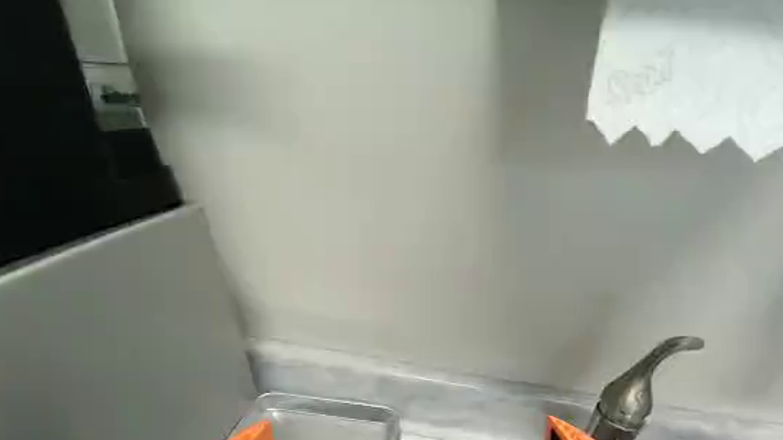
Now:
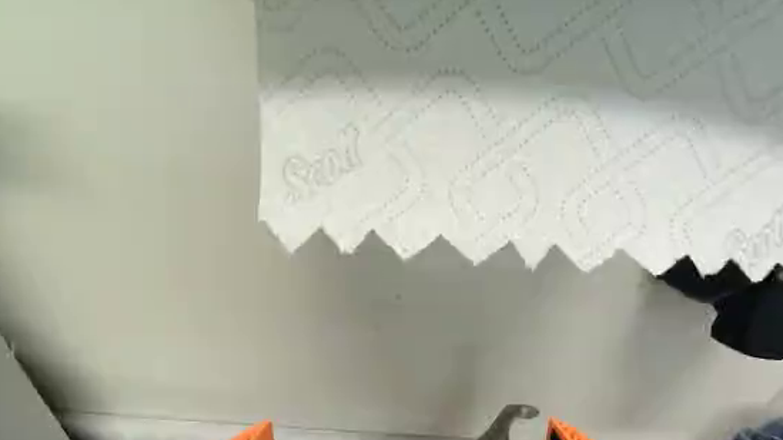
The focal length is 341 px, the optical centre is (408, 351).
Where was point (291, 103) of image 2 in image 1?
[626, 32]
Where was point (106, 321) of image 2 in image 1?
[285, 253]
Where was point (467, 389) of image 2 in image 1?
[593, 341]
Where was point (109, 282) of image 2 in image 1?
[297, 218]
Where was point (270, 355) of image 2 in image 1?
[416, 293]
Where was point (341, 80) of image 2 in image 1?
[669, 17]
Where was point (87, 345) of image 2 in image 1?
[264, 274]
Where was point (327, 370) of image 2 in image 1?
[464, 312]
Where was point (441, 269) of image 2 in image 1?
[598, 219]
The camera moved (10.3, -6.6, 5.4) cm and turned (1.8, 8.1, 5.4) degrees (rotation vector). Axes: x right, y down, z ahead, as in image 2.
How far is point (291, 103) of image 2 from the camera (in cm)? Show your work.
In image 1: (626, 32)
Lens distortion: too large to triangulate
Estimated depth ≈ 11.4 cm
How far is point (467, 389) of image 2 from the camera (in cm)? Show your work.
In image 1: (593, 341)
Lens distortion: small
Without the rotation = (593, 341) rotated by (-1.8, -8.1, -5.4) degrees = (533, 338)
Parallax in x = 533 - 467 = 66 px
Pixels from centre = 533 - 408 = 125 px
Depth = (focal length * move right - pixels from centre * move ahead) / parallax = (341 * 10.3 - 125 * 5.4) / 66 = (3512.3 - 675) / 66 = 2837.3 / 66 = 43.0 cm
